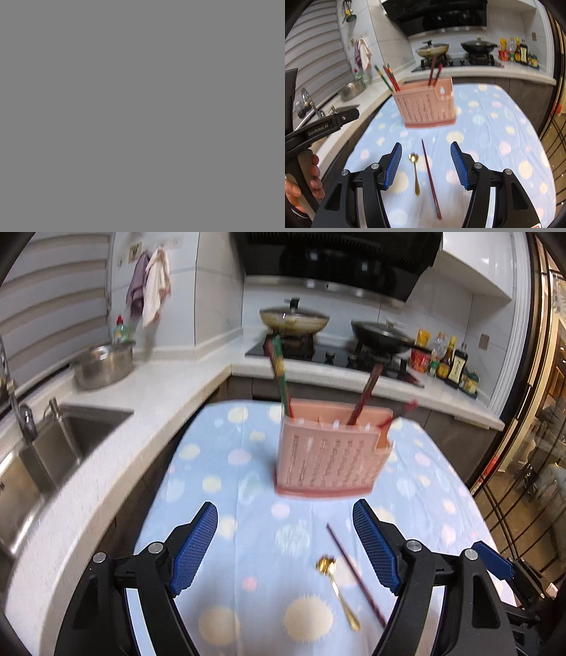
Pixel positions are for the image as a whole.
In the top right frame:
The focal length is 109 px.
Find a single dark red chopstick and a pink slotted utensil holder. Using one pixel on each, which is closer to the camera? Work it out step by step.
Single dark red chopstick: at (431, 179), depth ≈ 23.1 cm
Pink slotted utensil holder: at (425, 107), depth ≈ 32.7 cm
Depths: 23.1 < 32.7
Closer: single dark red chopstick
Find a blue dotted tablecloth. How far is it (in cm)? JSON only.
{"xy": [496, 123], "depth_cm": 31.8}
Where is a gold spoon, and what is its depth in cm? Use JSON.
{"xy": [416, 174], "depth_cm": 25.1}
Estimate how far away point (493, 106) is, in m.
0.387
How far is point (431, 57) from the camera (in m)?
0.864
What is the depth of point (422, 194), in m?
0.204
